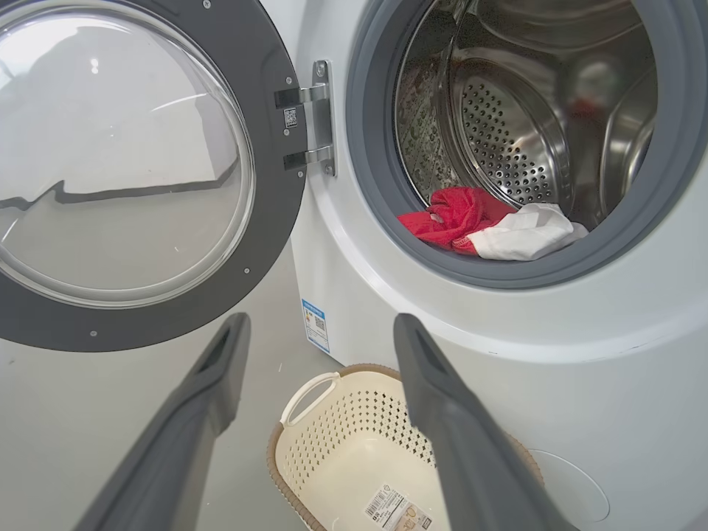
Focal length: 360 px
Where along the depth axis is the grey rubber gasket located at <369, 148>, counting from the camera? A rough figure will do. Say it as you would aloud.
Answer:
Four hundred fifty-one millimetres
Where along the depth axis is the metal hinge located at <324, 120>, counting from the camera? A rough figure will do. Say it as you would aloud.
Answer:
Four hundred fifty-four millimetres
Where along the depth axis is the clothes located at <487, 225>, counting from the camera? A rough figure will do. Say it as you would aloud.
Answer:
Four hundred fifty-two millimetres
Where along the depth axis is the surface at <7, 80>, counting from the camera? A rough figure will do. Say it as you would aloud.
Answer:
Two hundred fifty-three millimetres
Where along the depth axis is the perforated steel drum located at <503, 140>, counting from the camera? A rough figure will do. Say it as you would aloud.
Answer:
Six hundred eighty-three millimetres
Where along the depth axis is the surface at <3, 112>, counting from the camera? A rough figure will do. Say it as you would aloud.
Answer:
Two hundred sixty millimetres
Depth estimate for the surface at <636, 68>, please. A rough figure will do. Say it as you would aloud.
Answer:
Five hundred twelve millimetres
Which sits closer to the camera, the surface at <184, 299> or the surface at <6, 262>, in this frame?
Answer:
The surface at <6, 262>
